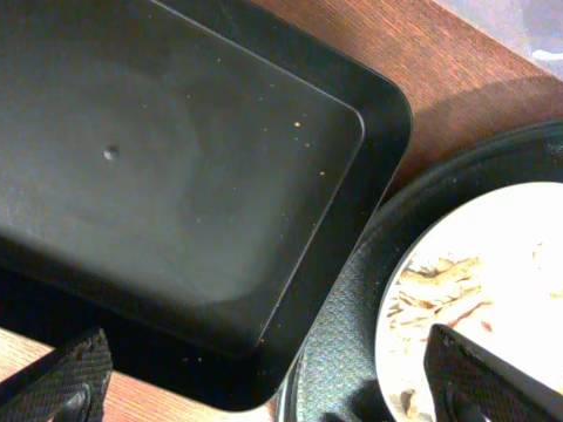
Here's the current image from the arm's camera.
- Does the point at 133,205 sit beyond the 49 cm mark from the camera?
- No.
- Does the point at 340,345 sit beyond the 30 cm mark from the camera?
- No.
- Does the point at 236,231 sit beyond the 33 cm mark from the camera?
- No.
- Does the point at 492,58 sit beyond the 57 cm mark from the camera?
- No.
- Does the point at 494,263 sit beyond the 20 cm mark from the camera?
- Yes.
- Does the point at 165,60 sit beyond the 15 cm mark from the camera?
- Yes.
